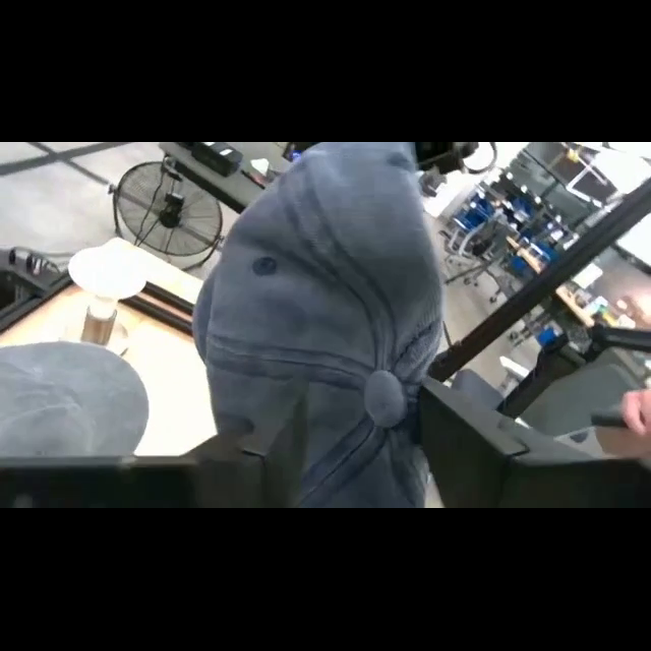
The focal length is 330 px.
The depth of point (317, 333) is 10.4 cm.
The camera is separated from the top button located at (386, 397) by 9.9 cm.
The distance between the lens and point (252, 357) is 10.5 cm.
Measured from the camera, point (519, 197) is 471.0 cm away.
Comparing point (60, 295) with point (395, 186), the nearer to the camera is point (395, 186).
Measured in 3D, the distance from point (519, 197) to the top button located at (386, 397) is 569.4 cm.
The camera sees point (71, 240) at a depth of 178.8 cm.
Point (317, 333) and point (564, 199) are 569.7 cm apart.
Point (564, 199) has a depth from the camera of 445.4 cm.
